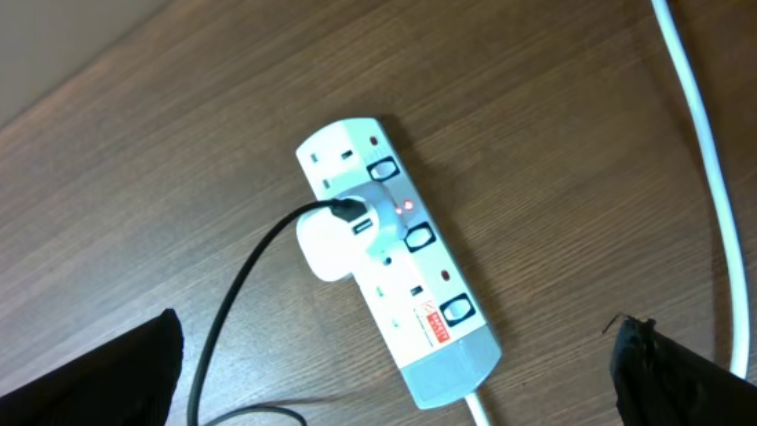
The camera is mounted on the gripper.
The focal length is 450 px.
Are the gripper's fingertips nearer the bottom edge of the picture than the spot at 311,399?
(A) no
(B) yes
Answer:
(A)
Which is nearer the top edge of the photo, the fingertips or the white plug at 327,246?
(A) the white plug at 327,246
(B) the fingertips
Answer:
(A)
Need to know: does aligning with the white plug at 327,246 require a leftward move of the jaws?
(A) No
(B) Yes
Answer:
(B)
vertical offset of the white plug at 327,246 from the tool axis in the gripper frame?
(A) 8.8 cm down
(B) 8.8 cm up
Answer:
(A)
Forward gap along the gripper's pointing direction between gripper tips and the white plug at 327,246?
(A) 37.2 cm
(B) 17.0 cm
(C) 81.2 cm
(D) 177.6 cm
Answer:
(B)
